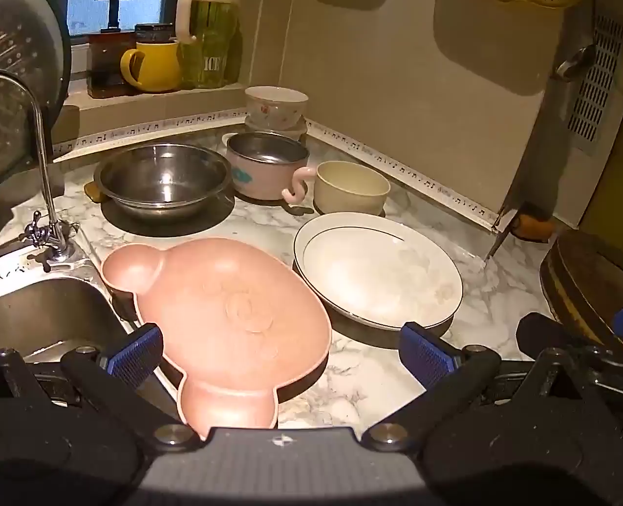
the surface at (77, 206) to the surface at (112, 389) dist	478 mm
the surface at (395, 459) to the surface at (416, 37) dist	583 mm
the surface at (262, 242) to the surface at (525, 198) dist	569 mm
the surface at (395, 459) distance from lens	55 mm
